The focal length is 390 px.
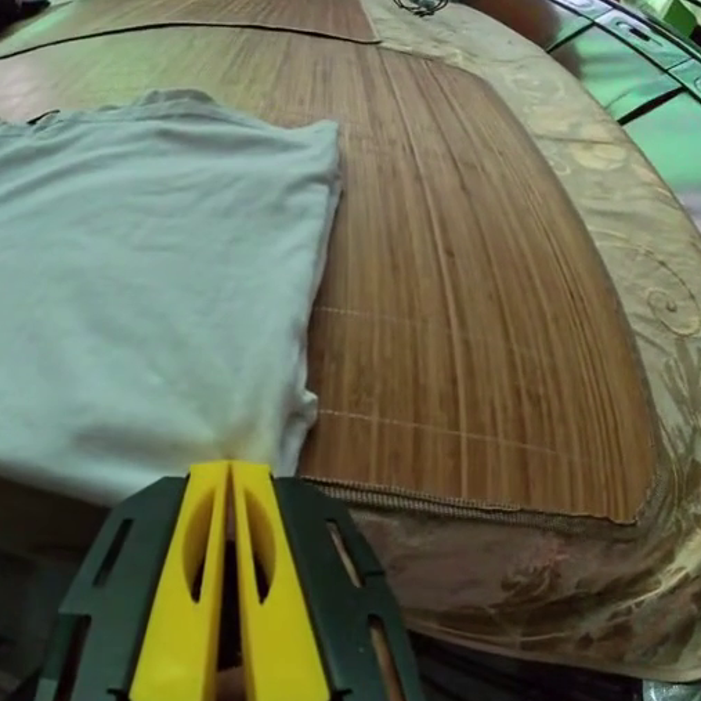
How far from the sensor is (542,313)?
0.29m

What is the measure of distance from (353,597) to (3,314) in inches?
9.54

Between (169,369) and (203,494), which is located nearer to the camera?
(203,494)

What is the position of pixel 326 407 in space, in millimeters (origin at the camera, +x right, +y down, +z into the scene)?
(-12, 29, 200)

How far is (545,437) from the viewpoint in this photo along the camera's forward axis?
0.734ft

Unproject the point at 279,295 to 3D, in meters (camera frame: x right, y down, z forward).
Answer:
(-0.036, -0.030, 0.207)

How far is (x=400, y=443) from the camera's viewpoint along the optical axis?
0.20m

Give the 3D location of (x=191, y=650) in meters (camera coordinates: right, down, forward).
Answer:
(-0.026, 0.051, 0.048)

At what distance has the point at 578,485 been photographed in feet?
0.70

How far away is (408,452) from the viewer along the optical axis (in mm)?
196

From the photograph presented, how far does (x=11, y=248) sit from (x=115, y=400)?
6.41 inches

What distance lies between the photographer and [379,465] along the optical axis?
0.618 ft

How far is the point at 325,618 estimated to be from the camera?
0.06m

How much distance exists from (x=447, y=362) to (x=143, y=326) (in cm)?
17.1

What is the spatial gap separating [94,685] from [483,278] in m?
0.30

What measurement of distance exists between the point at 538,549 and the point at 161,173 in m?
0.36

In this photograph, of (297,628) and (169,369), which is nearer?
(297,628)

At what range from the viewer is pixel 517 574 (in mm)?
205

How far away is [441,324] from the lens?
0.25 m

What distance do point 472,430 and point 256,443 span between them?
12.1cm

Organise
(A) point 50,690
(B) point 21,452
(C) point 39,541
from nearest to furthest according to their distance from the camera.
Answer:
(A) point 50,690
(B) point 21,452
(C) point 39,541

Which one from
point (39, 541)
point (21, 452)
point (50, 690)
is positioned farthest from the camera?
point (39, 541)
